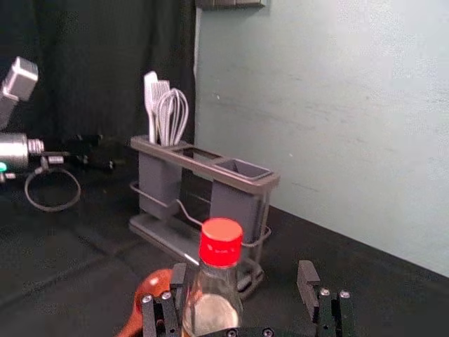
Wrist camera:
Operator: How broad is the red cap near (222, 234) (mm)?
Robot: 28 mm.
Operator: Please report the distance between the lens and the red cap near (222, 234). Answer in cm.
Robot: 19.3 cm.
